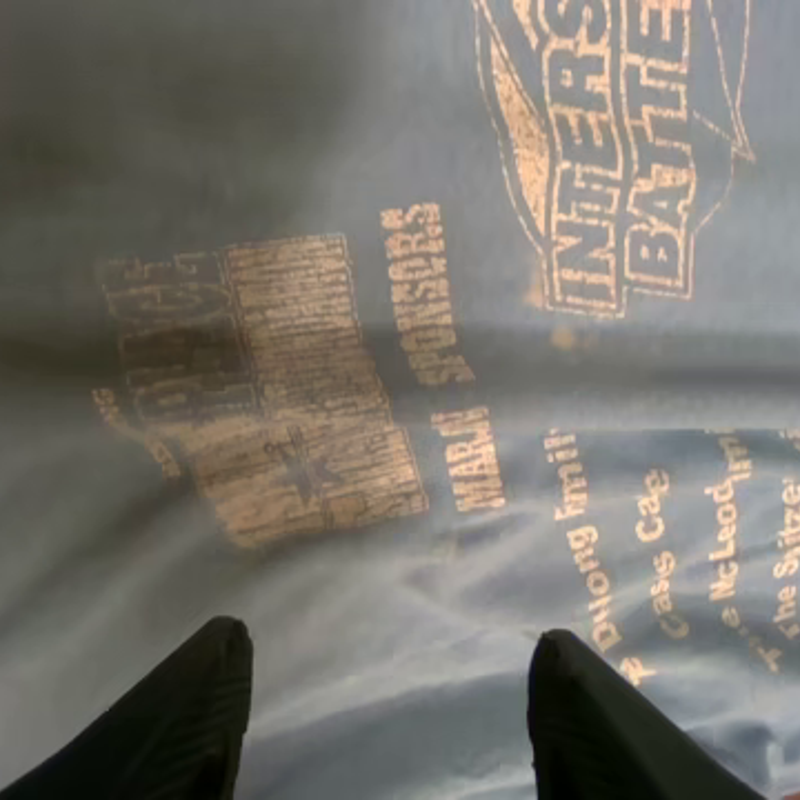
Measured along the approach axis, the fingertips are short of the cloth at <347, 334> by 8cm.
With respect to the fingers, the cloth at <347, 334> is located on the left.
